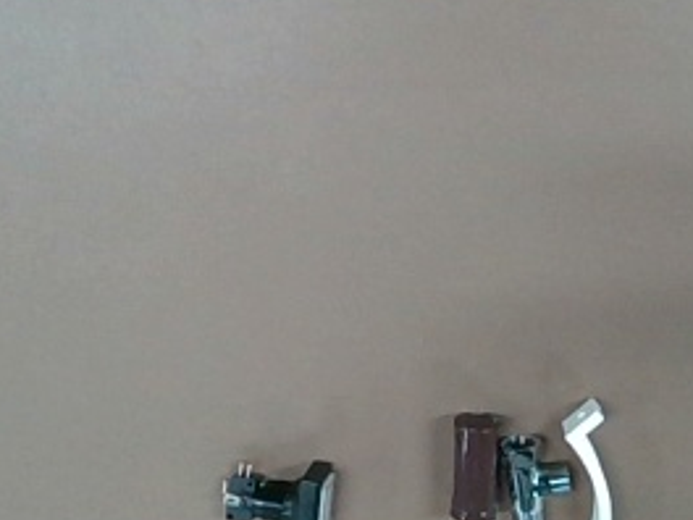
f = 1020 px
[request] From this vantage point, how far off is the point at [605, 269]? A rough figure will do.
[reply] It's roughly 60 centimetres from the lens.
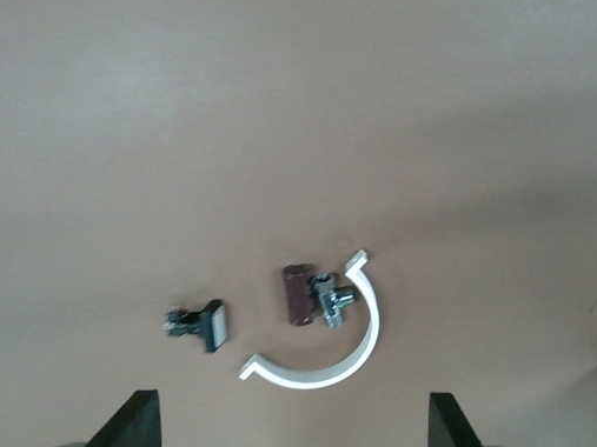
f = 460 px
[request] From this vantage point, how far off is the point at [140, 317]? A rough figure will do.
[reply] It's roughly 52 centimetres from the lens.
